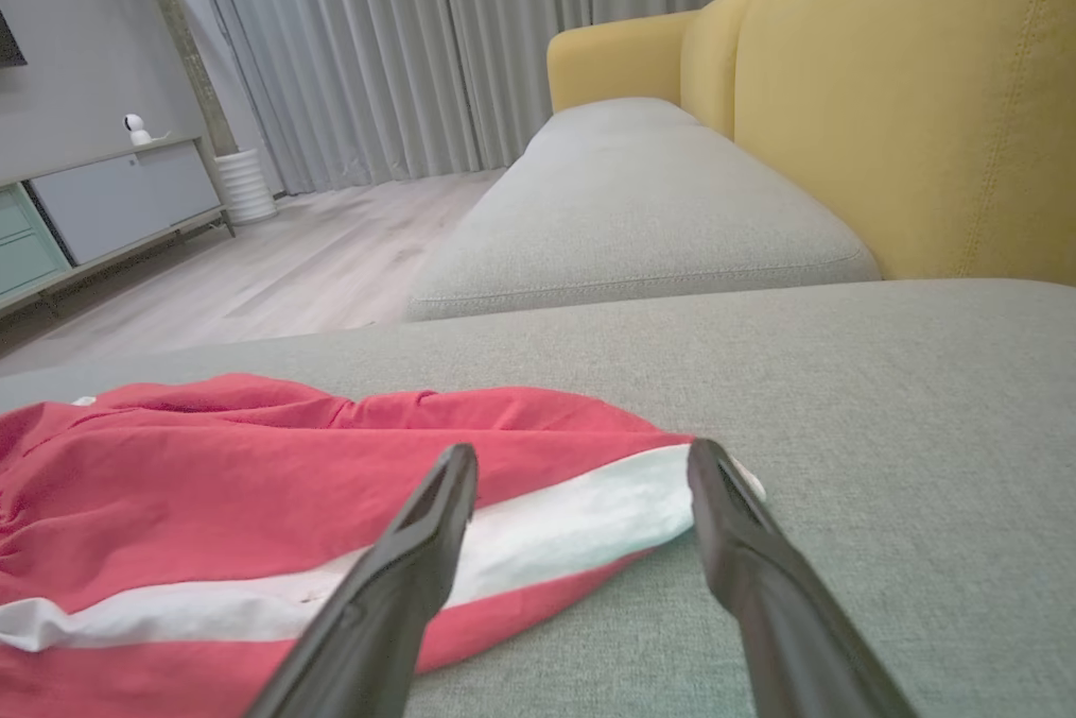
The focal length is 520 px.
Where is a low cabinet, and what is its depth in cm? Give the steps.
Position in the image: (54, 215)
Edges: (17, 179), (62, 285)
Apparent size = √((62 - 17)² + (285 - 179)²) = 115 px
True size ≈ 36.7 cm
Depth = focal length × true size / apparent size = 520 × 36.7 / 115 = 165.9 cm
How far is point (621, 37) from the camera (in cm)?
231.6
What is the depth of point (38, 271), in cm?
175.0
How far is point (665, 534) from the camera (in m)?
0.182
